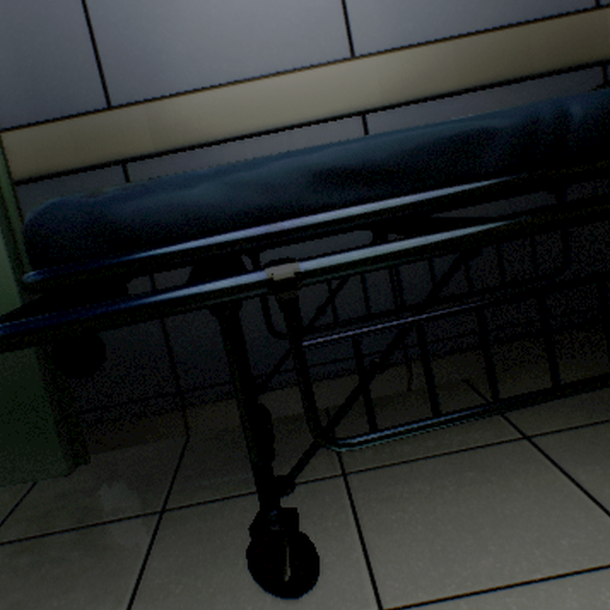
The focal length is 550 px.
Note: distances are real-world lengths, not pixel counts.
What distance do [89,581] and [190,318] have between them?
88 centimetres

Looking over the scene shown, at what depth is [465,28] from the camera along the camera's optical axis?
5.83 ft

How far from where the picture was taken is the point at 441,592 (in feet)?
3.38

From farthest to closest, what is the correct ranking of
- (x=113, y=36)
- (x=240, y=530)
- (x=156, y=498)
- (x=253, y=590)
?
(x=113, y=36) > (x=156, y=498) > (x=240, y=530) > (x=253, y=590)

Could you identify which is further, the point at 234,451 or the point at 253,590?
the point at 234,451

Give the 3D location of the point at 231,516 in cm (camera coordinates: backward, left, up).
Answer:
(-140, 19, -53)

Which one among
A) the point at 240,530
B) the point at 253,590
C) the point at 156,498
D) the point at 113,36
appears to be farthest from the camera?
the point at 113,36

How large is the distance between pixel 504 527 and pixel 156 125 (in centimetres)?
148

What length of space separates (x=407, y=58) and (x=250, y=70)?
20.0 inches

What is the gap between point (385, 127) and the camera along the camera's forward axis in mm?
1819

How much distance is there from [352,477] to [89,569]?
68cm

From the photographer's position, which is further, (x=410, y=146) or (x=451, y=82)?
(x=451, y=82)

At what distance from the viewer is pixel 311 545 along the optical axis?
1055 millimetres

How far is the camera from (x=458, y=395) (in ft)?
6.10

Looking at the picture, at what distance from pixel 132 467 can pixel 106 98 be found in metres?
1.21

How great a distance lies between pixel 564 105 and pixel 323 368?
1.23 metres

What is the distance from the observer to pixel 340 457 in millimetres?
1595

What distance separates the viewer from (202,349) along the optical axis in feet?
6.31

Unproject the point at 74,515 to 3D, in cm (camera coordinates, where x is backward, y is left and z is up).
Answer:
(-155, 66, -59)

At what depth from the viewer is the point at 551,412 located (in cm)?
162

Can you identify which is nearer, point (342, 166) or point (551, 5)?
point (342, 166)

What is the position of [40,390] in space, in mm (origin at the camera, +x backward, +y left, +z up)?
(-1681, 828, -263)

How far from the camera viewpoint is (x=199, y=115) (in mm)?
1723
